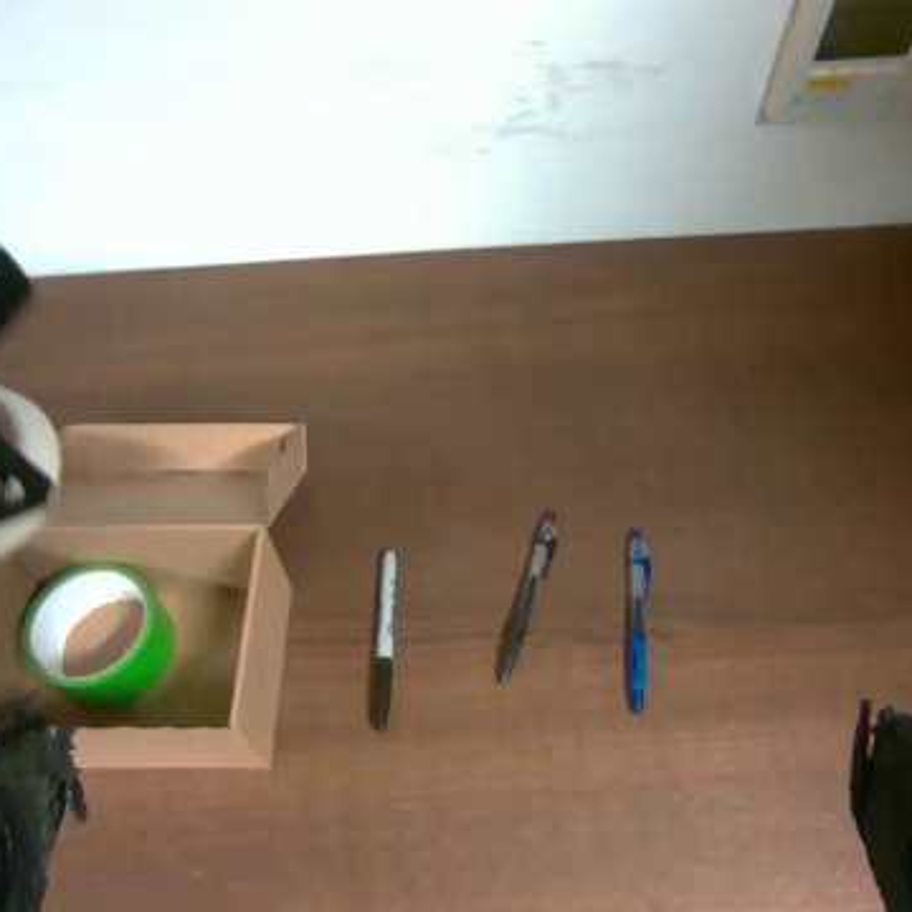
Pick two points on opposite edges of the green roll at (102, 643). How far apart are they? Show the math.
True span ≈ 10.2 cm
Edge pixels: (59, 578), (139, 698)
Span in the image = √((139 - 59)² + (698 - 578)²) = 144 px
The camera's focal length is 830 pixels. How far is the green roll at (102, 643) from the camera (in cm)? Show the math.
Depth = focal length × true span / span in the image = 830 × 10.2 / 144 = 58.8 cm
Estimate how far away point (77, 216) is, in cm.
76.0
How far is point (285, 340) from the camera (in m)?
0.766
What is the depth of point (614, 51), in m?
0.667
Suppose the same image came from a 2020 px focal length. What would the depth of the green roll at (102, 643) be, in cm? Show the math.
Depth = focal length × true span / span in the image = 2020 × 10.2 / 144 = 143.1 cm
